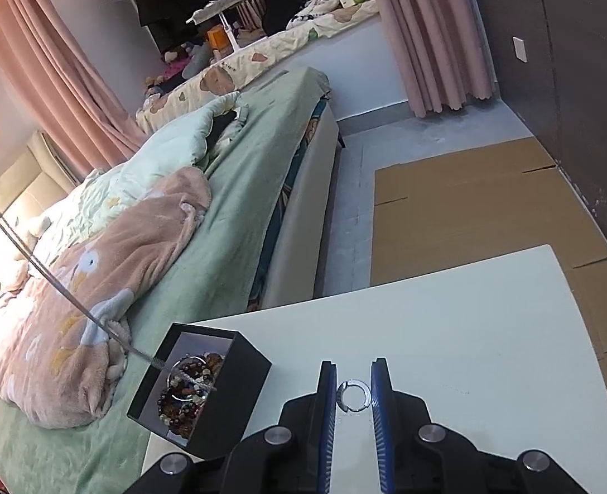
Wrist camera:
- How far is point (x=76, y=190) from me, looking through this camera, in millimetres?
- Roughly 1454 millimetres.
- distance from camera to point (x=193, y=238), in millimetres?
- The depth is 639 millimetres.
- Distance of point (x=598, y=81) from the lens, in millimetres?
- Approximately 490 millimetres.
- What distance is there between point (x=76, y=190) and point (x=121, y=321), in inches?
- Best guess: 52.9 inches.
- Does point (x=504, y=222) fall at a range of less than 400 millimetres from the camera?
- No.
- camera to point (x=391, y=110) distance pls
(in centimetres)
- Roughly 163.6 centimetres.
